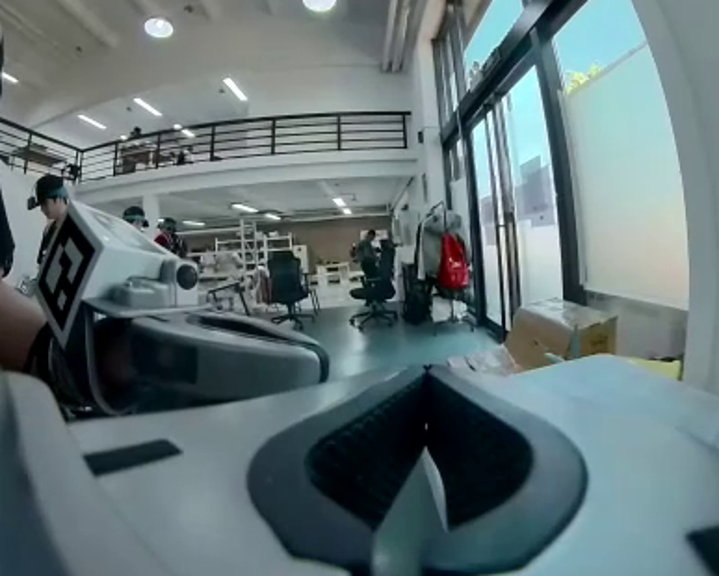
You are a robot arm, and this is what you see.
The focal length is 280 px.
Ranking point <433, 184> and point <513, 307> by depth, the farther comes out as point <433, 184>.
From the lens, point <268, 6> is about three hundred fifty-six centimetres away.
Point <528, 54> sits one hundred thirty-seven centimetres from the camera.
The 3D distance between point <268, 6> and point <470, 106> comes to four hundred forty-one centimetres.
